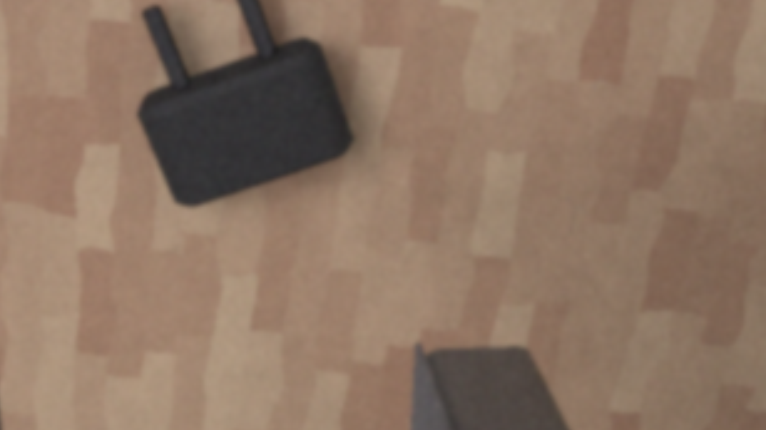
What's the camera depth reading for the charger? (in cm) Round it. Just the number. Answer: 22
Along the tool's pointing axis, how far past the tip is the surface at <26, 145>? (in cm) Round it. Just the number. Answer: 13
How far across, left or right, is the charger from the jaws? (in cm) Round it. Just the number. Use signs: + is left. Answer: -1
